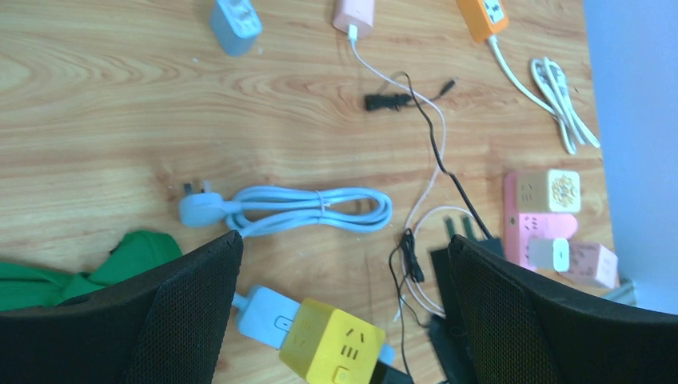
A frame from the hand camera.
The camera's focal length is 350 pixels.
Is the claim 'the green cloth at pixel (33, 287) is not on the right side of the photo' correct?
yes
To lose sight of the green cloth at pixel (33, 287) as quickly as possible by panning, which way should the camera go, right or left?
right
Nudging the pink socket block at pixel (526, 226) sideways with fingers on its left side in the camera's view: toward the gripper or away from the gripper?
away from the gripper
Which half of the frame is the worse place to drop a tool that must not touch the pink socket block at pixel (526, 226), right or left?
right
